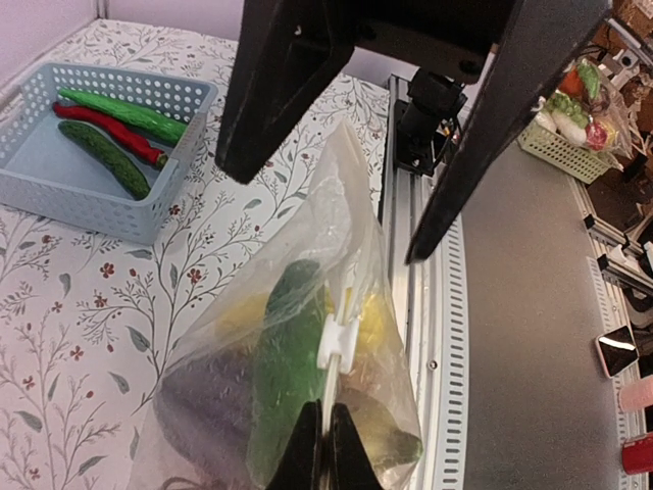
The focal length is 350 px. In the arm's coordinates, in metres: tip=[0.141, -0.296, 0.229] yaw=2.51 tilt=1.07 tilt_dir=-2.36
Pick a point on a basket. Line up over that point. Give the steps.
Basket: pixel (66, 191)
Spot straight below the gripper: (253, 437)
Error right in the picture ≈ -0.208 m
Error up in the picture ≈ 0.175 m
Picture right, in the arm's axes = (cos(yaw), sin(yaw)) = (cos(2.51), sin(2.51)) = (-0.807, 0.590)
Picture up, in the arm's axes = (-sin(yaw), cos(yaw)) = (-0.590, -0.807)
Move = error right × picture right + error up × picture up = -0.208 × (-0.807, 0.590) + 0.175 × (-0.590, -0.807) = (0.065, -0.264) m
Target = tip + move = (0.141, -0.296) + (0.065, -0.264) = (0.206, -0.560) m
Length of the move = √(0.065² + (-0.264)²) = 0.272 m
Lined up already (within 0.02 m)? 0.272 ≥ 0.02, so no
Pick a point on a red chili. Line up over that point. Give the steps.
Red chili: pixel (130, 140)
Spot straight below the gripper: (253, 437)
Error right in the picture ≈ -0.201 m
Error up in the picture ≈ 0.316 m
Picture right, in the arm's axes = (cos(yaw), sin(yaw)) = (cos(2.51), sin(2.51)) = (-0.807, 0.590)
Picture up, in the arm's axes = (-sin(yaw), cos(yaw)) = (-0.590, -0.807)
Move = error right × picture right + error up × picture up = -0.201 × (-0.807, 0.590) + 0.316 × (-0.590, -0.807) = (-0.024, -0.374) m
Target = tip + move = (0.141, -0.296) + (-0.024, -0.374) = (0.117, -0.670) m
Length of the move = √((-0.024)² + (-0.374)²) = 0.375 m
Lined up already (within 0.02 m)? 0.375 ≥ 0.02, so no
